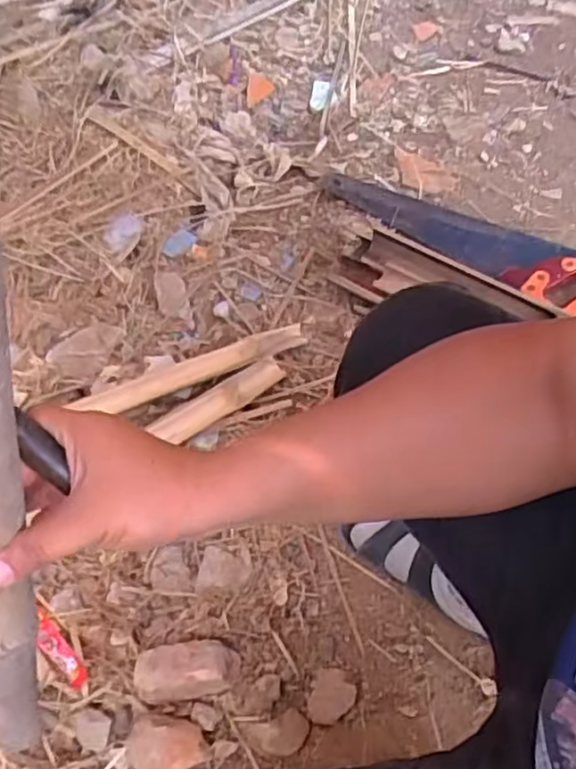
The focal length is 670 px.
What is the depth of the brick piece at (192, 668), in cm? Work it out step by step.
Edges: (132, 680), (240, 662)
True size ≈ 12.1 cm
Size in the image = √((240 − 132)² + (680 − 662)²) = 109 px
Distance = focal length × true size ÷ size in the image = 670 × 12.1 ÷ 109 = 74.4 cm
